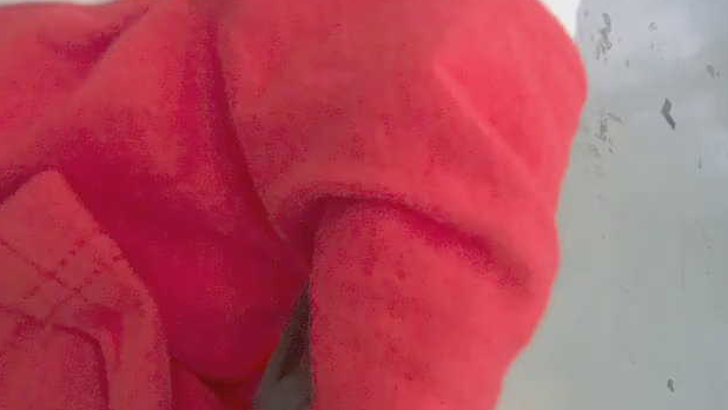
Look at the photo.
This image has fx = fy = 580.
The distance separating point (701, 262) and the garment at (45, 227) is roughly 137.8 cm.
The distance from the camera to the garment at (45, 227) comes out to 9.5 cm.
The range from the camera to point (55, 361) is 10.0 cm.
Going straight from point (664, 149) to point (55, 361) covers 137.4 cm.
